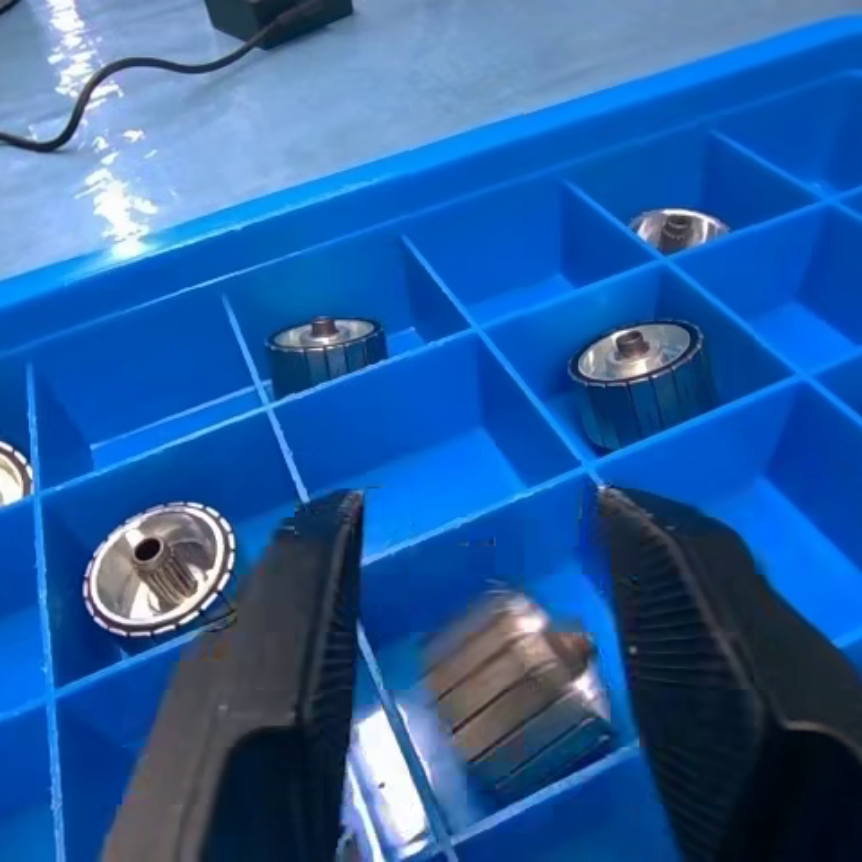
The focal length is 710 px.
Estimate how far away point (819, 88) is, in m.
0.205
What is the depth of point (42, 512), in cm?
15.1
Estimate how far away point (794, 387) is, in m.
0.151
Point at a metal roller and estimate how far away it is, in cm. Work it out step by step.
Location: (643, 378)
Edge pixels: (579, 401), (707, 359)
Size in the image = √((707 − 579)² + (401 − 359)²) = 135 px
Physical size ≈ 3.1 cm
Depth = focal length × physical size / size in the image = 710 × 3.1 / 135 = 16.3 cm
